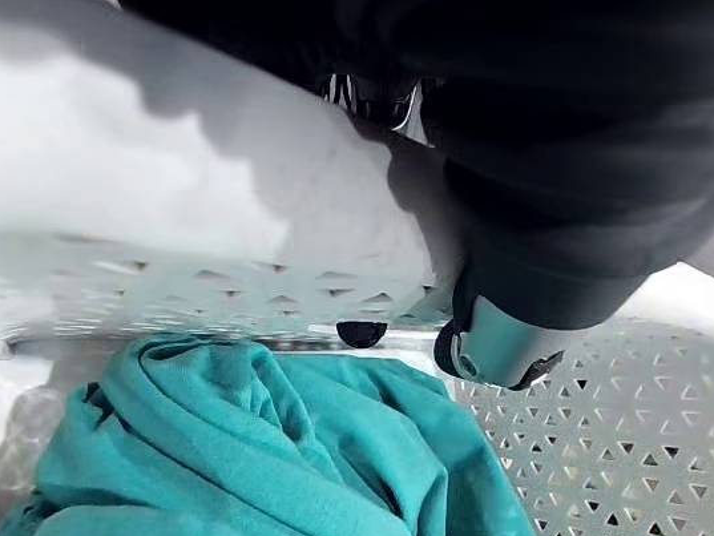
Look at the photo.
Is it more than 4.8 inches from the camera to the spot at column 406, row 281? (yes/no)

no

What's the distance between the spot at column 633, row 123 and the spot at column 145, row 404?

Estimated: 5 inches.

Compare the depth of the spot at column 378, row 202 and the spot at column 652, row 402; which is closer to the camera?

The spot at column 378, row 202 is nearer.

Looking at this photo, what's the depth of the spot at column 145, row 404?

5 inches.

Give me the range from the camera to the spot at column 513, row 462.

About 8 inches from the camera.

